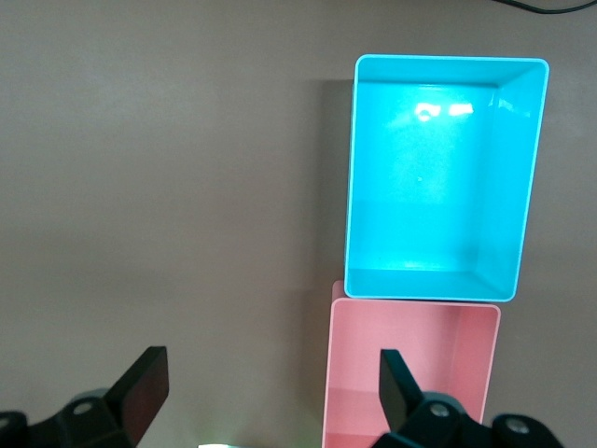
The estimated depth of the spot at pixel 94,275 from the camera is 61 centimeters.
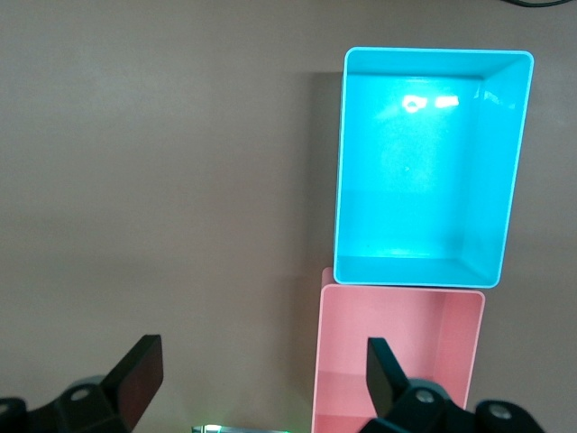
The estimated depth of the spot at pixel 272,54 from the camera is 53 centimeters.
